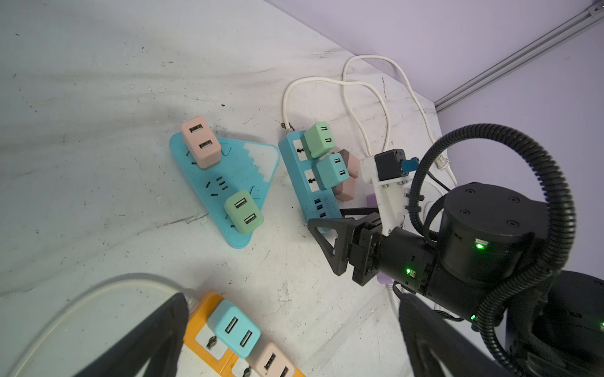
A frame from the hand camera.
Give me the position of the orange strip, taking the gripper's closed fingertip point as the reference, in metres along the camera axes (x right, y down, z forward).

(-0.099, 0.082, 0.115)

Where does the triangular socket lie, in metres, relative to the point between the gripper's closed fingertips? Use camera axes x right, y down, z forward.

(-0.083, -0.054, 0.169)

